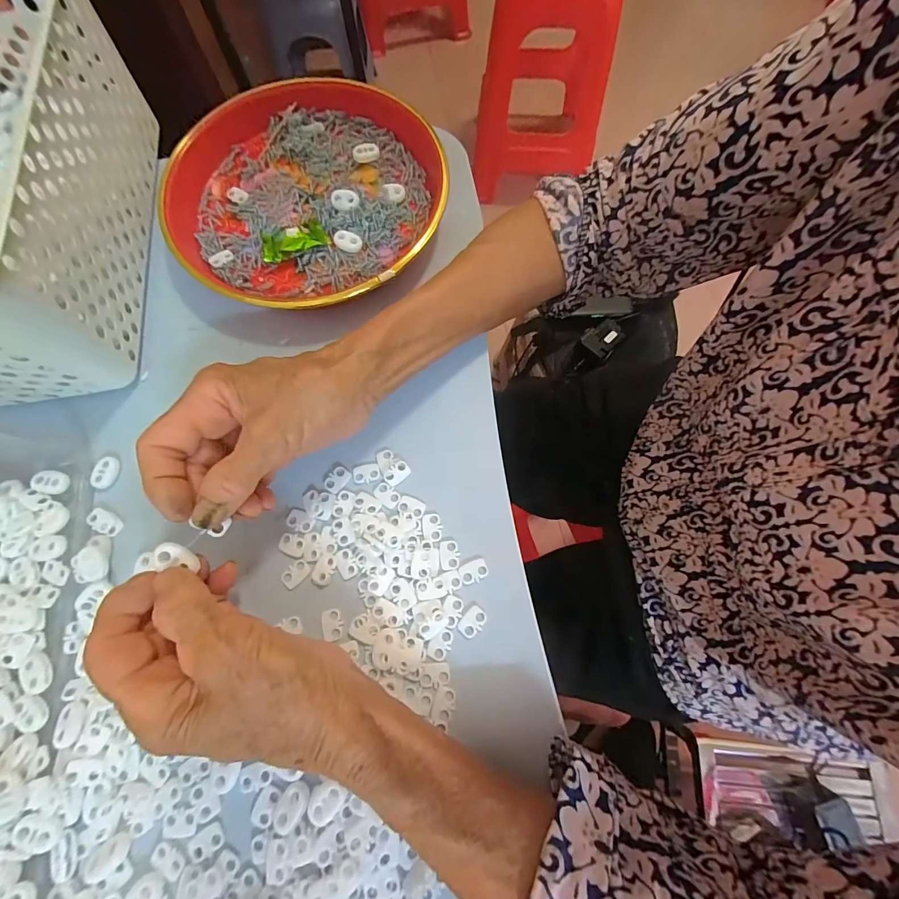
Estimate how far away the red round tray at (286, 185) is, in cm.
32.1
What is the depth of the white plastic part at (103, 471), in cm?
27.5
